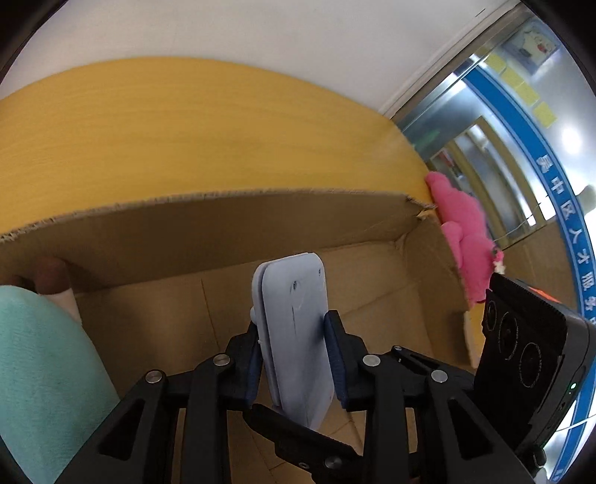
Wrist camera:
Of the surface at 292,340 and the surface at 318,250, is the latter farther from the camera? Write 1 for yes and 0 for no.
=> 1
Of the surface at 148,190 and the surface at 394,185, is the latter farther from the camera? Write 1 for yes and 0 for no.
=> 1
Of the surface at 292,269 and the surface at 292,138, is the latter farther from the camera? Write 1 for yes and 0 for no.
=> 1
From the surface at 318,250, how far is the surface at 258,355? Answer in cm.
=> Approx. 14.9 cm
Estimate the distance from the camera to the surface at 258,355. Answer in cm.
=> Approx. 8.9 cm
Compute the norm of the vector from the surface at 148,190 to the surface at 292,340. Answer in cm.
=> Approx. 18.3 cm
